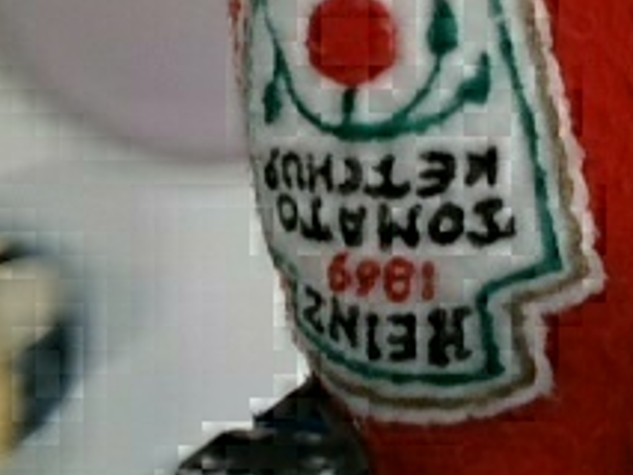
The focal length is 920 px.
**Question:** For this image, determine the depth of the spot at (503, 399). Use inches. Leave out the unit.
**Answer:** 5.2

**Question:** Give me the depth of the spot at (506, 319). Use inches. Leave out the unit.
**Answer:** 4.9

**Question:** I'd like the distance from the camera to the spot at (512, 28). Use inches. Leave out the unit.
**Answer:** 4.4

